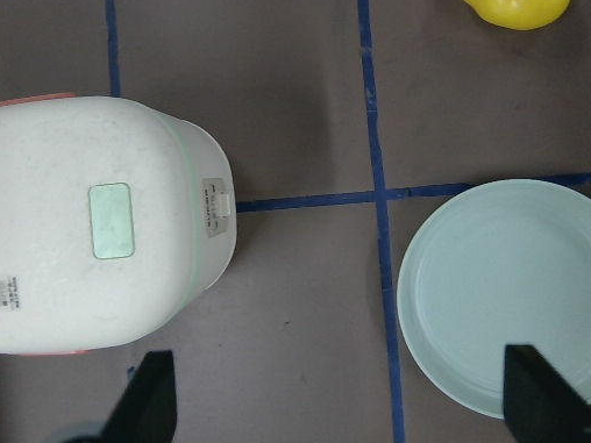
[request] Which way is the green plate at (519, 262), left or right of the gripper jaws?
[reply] Right, as far as I can tell.
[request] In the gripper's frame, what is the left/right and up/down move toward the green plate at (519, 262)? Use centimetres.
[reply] Move 17.9 centimetres right and 5.4 centimetres down.
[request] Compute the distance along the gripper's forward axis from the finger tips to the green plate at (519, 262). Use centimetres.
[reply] The green plate at (519, 262) is 29.8 centimetres ahead.
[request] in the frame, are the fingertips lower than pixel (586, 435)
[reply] No.
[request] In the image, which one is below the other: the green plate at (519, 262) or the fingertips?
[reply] In the image, the fingertips are below the green plate at (519, 262).
